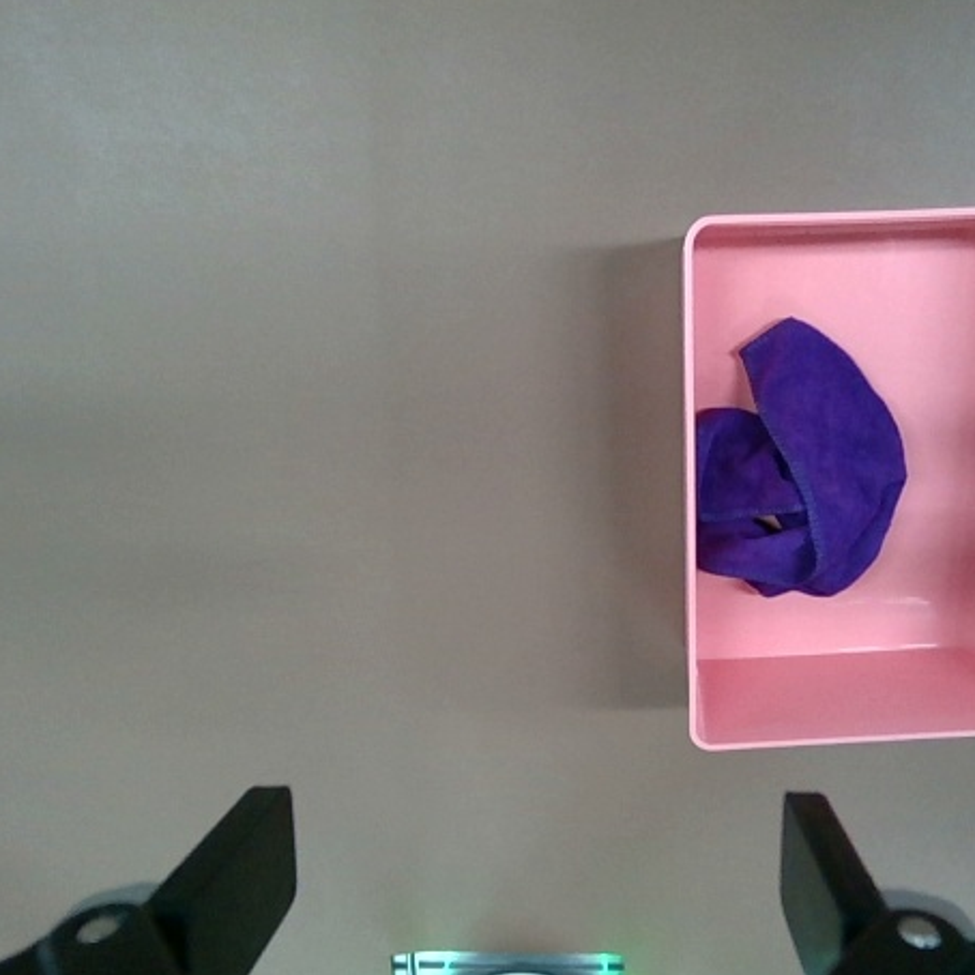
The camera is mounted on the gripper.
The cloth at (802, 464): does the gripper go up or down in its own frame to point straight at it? up
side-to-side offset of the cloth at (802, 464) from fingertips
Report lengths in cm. 13.9 cm right
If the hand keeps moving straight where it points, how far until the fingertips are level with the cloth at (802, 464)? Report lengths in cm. approx. 36.2 cm
